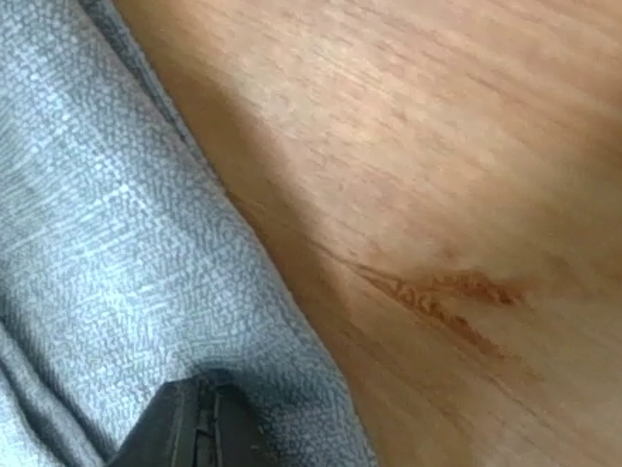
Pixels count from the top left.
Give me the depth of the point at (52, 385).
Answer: Approx. 15.7 centimetres
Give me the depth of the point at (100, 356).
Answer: Approx. 15.0 centimetres
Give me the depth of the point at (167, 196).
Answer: Approx. 13.4 centimetres
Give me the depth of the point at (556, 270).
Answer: Approx. 12.1 centimetres
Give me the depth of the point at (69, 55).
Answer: Approx. 13.1 centimetres
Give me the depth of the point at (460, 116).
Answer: Approx. 11.9 centimetres
